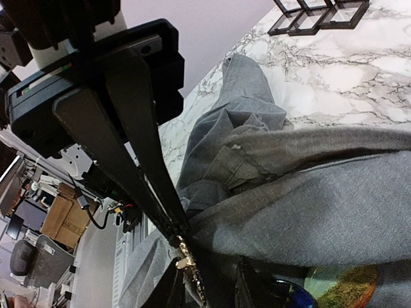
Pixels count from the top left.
The sideways and vertical offset from the gripper's axis to the brooch near (186, 260) is 0.009 m to the left and 0.015 m up.
